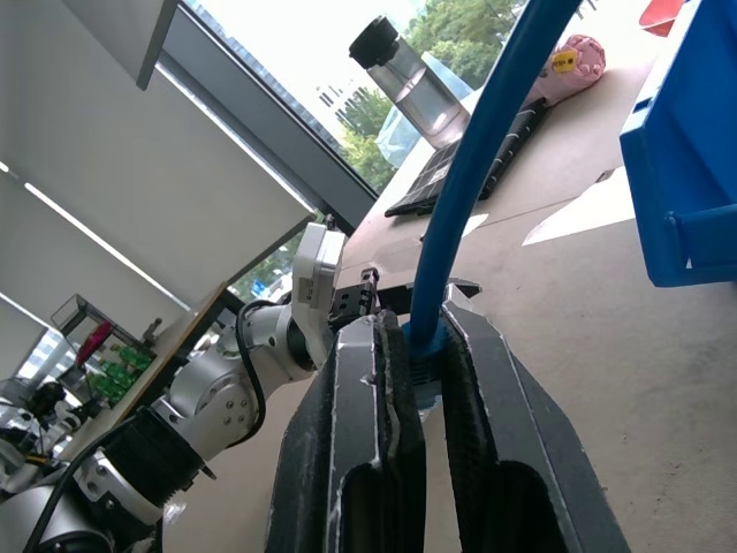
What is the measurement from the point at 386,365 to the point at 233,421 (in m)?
0.291

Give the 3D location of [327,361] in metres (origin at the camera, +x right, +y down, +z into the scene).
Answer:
(-0.006, 0.014, 0.075)

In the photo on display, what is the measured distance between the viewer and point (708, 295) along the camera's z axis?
0.197m

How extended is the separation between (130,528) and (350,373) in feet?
1.005

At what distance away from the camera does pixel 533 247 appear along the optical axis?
33.5 cm

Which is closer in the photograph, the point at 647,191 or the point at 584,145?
the point at 647,191

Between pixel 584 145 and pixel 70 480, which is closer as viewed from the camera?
pixel 70 480

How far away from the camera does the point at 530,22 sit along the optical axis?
0.061m

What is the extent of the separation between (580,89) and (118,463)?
524mm

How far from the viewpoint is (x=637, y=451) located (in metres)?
0.175

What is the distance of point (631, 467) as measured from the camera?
17.2 cm

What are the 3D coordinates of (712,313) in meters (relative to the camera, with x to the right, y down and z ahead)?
(0.149, 0.016, 0.191)

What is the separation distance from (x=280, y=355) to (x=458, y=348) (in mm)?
278

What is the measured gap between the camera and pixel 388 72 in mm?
620

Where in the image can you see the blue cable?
[479,160]

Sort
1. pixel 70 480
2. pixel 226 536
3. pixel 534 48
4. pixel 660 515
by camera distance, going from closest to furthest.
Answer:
pixel 534 48 < pixel 660 515 < pixel 70 480 < pixel 226 536

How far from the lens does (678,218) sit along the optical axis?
17.4 centimetres

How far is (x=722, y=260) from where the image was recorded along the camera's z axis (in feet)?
0.550
